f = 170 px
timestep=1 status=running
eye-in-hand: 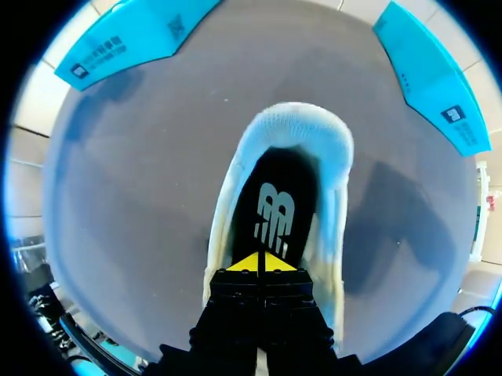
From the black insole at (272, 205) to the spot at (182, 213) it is 107 millimetres.
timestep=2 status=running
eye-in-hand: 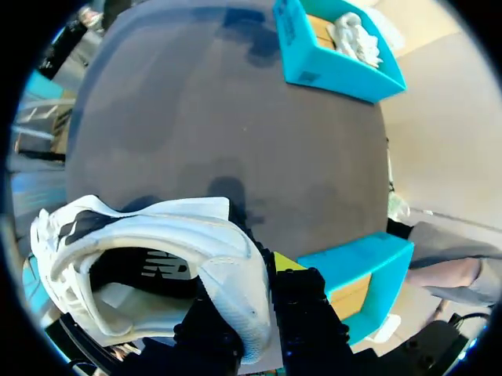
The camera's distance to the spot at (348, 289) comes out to 417 millimetres.
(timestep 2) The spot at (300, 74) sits 273 millimetres from the camera.
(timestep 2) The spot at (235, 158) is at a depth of 309 millimetres.
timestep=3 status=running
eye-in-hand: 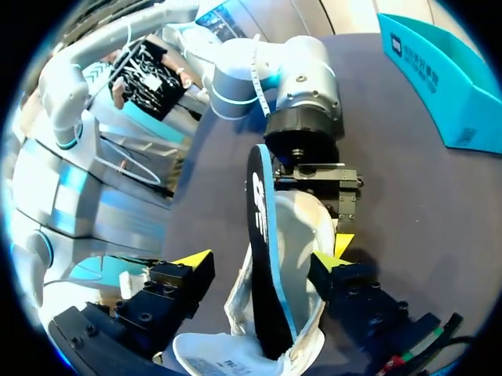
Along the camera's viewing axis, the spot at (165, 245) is 379 millimetres out.
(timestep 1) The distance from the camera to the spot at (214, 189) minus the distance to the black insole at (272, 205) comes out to 51 millimetres.
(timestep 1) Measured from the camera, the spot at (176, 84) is 166 millimetres away.
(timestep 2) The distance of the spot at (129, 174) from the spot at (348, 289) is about 680 millimetres.
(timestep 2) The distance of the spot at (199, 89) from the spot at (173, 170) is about 178 millimetres.
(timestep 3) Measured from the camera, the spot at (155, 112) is 911 millimetres away.
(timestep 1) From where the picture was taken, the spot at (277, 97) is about 170 millimetres away.
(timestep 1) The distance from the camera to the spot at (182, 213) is 164 millimetres.
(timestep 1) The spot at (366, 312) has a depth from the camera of 169 millimetres.
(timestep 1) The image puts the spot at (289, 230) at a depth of 117 millimetres.
